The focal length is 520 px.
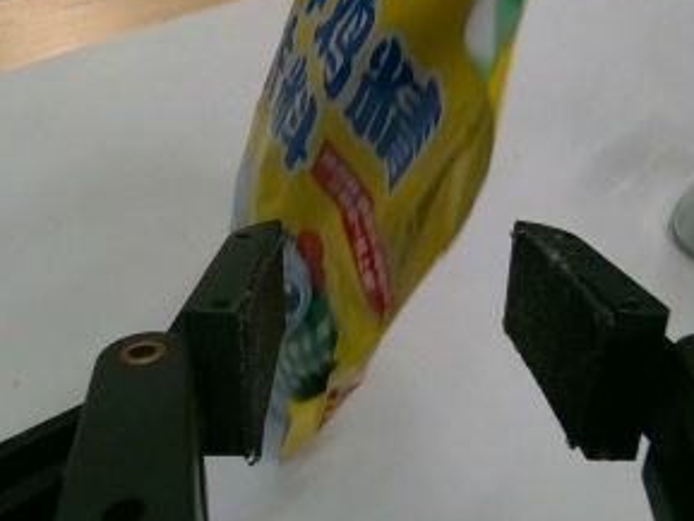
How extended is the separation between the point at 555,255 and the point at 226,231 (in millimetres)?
174

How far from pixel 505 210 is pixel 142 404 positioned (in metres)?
0.26

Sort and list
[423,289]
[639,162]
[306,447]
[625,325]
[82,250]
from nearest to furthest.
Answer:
1. [625,325]
2. [306,447]
3. [82,250]
4. [423,289]
5. [639,162]

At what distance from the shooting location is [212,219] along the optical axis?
0.24 metres

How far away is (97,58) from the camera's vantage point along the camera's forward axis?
28.0 cm

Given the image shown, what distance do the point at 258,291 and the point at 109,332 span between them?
145 millimetres

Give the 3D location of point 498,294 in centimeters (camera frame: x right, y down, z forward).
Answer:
(7.4, 1.7, 25.7)

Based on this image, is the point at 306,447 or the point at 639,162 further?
the point at 639,162

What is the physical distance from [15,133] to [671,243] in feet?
1.16

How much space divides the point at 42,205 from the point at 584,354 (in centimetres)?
22.7

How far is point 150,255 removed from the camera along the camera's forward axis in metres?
0.22

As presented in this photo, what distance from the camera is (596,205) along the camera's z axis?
306 mm

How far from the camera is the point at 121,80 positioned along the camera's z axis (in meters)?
0.27

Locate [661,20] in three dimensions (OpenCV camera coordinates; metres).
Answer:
(0.272, -0.208, 0.445)

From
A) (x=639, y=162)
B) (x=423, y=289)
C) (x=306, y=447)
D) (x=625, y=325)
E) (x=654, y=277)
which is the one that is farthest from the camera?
(x=639, y=162)

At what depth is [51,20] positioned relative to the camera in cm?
31.5

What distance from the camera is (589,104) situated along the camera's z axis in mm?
357

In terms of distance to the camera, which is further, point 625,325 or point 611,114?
point 611,114

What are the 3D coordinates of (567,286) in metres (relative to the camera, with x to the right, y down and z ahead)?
(0.036, 0.004, 0.085)

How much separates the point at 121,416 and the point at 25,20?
1.122 feet

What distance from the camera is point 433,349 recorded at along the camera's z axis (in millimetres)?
232

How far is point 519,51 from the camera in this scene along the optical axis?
0.37m
